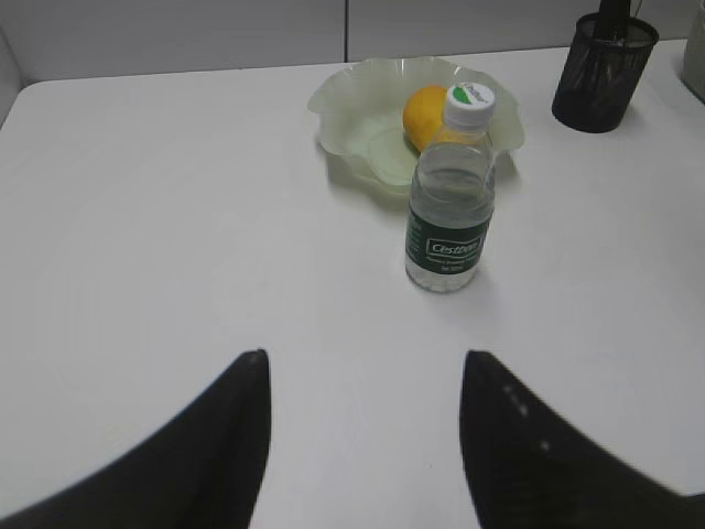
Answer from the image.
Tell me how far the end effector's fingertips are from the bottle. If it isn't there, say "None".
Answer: 27.4 cm
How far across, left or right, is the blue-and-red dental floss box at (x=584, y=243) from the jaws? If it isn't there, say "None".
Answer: None
